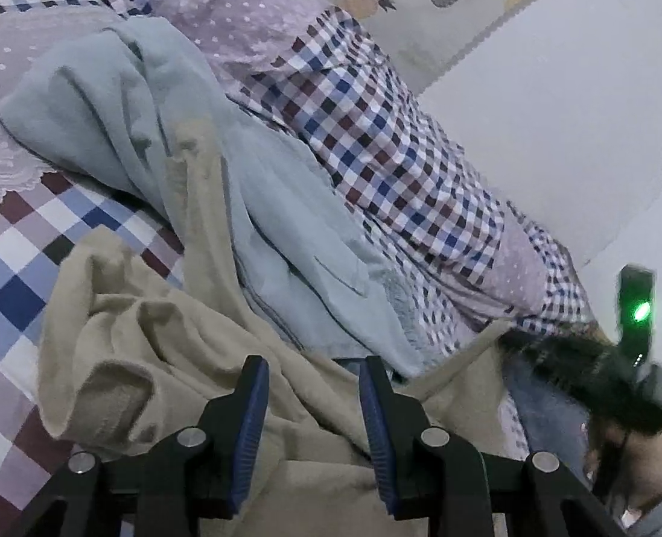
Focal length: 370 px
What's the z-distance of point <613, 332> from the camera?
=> 113.7 centimeters
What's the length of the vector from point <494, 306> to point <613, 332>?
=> 75.9 centimeters
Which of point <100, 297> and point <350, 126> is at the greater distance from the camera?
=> Point <350, 126>
